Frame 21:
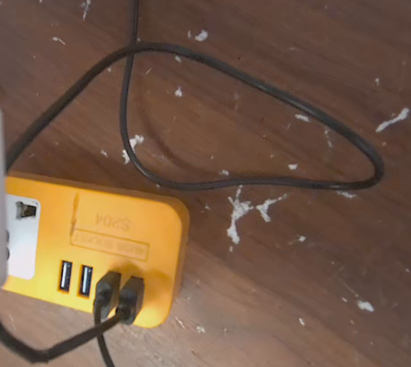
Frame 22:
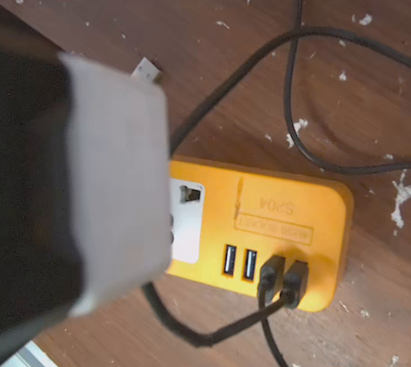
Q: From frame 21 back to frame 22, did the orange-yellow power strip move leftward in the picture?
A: no
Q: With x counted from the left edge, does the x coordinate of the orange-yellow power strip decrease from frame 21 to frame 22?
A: no
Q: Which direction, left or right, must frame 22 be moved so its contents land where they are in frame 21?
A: left
